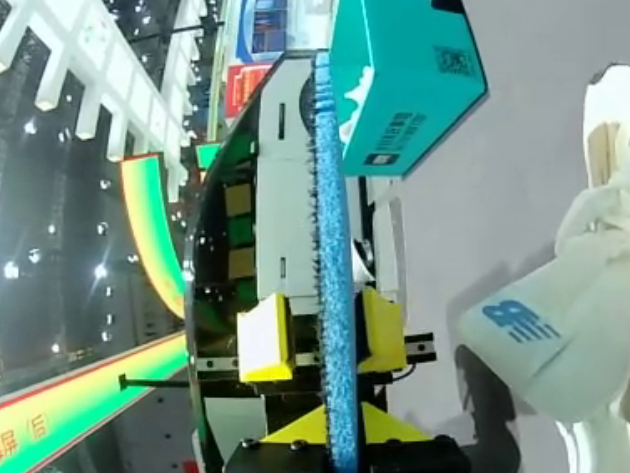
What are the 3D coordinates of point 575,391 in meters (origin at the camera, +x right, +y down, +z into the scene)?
(0.080, 0.046, 0.079)

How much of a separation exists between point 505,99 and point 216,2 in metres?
9.535

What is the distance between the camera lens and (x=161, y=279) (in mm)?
6383

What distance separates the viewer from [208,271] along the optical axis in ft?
8.817

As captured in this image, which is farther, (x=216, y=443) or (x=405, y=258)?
(x=216, y=443)

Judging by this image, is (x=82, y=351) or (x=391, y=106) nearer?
(x=391, y=106)

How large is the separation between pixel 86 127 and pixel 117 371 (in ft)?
16.210

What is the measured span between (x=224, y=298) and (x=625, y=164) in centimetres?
273.6

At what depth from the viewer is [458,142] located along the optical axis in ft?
1.471

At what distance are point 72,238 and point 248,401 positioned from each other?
5.122 m

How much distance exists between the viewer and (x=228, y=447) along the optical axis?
246.5cm

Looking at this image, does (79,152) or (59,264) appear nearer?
(59,264)

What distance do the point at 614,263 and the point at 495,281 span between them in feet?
0.945

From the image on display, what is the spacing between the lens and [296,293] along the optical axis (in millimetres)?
2550

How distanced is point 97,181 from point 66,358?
345.8 cm

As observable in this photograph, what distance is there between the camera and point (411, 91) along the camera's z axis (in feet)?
1.243

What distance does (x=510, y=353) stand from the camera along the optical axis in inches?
3.67

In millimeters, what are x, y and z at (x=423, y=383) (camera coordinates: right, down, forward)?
(208, 282, 620)

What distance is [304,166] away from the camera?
2.726 m

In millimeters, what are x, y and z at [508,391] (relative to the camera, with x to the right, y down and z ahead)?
(217, 171, 327)

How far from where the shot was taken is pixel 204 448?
2.491 metres

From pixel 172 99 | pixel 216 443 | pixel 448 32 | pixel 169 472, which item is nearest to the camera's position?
pixel 448 32

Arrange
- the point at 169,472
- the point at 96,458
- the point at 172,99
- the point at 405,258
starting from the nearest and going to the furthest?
the point at 405,258
the point at 96,458
the point at 169,472
the point at 172,99
